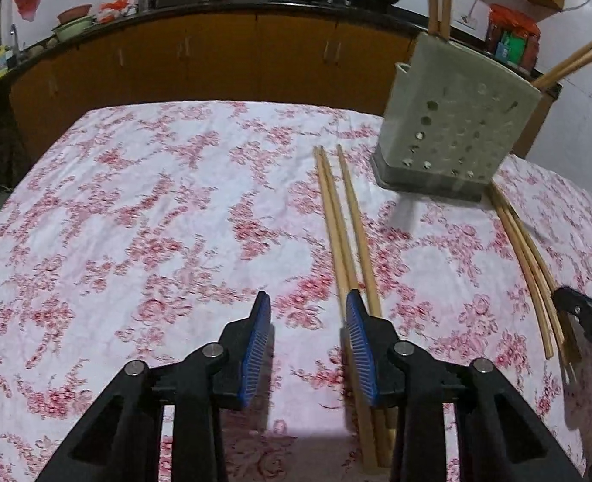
Measured in 3D, the distance from point (333,228) to point (340,302) is 6 cm.
Measured from the camera, point (333,228) is 19 cm away.
From the viewpoint of this photo, point (511,86) is 14 cm away.
In terms of distance to the camera, between point (340,302) and point (285,382) the larger belongs to point (340,302).
The depth of point (426,219) is 22 cm.
From the viewpoint of this photo, point (407,226) is 21 cm away.
The range from the camera to point (304,94) is 125 cm.
